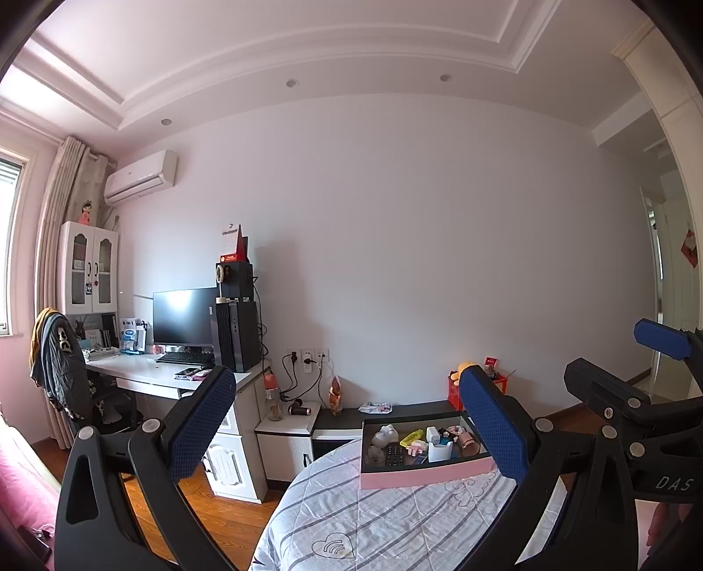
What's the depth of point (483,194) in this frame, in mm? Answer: About 1585 millimetres.
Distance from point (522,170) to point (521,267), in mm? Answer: Roughly 762 millimetres in a straight line.
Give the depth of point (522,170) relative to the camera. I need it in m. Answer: Around 1.572 metres.
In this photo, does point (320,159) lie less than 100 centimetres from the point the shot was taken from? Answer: No.
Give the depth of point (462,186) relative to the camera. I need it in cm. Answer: 159.6 centimetres.
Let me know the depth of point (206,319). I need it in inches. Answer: 58.5 inches, roughly.
